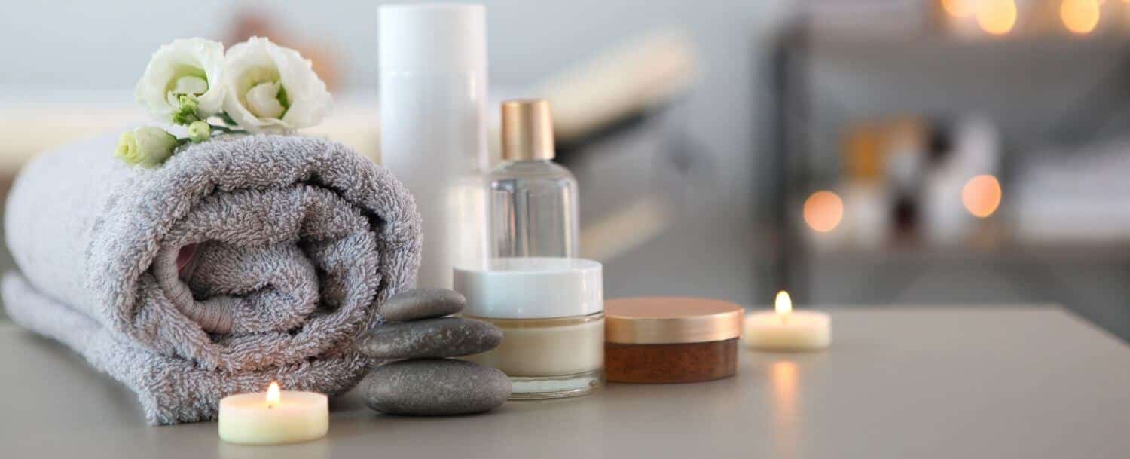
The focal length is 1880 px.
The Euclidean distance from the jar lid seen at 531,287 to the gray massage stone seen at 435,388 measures 5.9 centimetres.
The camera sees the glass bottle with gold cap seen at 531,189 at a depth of 79.4 centimetres.
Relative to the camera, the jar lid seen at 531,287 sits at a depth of 72.8 centimetres.
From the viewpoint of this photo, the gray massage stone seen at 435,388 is 69.8 centimetres away.
